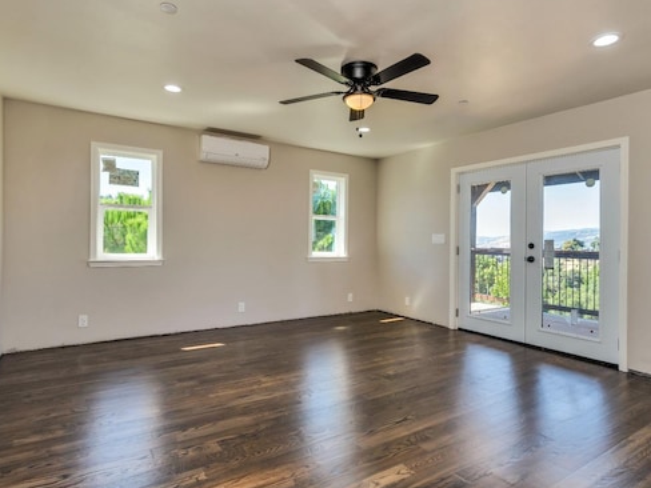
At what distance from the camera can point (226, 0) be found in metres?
2.24

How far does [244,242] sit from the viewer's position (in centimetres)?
538

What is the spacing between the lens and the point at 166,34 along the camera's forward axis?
2626 mm

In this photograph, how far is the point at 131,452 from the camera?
2.23 meters

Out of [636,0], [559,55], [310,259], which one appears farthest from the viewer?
[310,259]

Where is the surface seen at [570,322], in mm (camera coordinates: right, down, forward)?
(2495, 793, 4087)

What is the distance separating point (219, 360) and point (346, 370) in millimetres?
1225

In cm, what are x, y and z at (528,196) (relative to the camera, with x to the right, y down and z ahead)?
(224, -52, 441)

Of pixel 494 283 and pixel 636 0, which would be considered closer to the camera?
pixel 636 0

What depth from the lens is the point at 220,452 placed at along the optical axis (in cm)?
224

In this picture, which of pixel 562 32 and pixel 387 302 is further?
pixel 387 302

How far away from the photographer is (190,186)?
4.97 metres

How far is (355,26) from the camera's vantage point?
8.10ft

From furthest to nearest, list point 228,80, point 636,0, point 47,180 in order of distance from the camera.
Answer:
1. point 47,180
2. point 228,80
3. point 636,0

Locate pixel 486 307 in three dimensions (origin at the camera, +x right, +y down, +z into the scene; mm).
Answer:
(1983, 779, 4957)

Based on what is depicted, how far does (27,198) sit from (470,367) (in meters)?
4.66

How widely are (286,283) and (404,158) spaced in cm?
257

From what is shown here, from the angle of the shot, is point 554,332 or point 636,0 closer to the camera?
point 636,0

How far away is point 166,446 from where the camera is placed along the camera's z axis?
2.31m

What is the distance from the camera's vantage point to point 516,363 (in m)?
3.88

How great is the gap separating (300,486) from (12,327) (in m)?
3.69

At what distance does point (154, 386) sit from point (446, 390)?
2309mm

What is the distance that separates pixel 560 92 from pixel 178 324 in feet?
15.5
